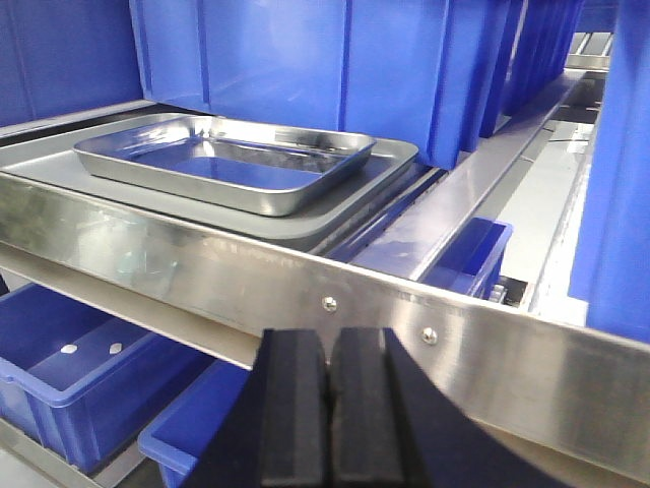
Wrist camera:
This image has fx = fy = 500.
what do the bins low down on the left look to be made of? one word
Plastic
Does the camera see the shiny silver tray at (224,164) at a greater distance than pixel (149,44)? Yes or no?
No
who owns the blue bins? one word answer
Unknown
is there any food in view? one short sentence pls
No, there's no food in view.
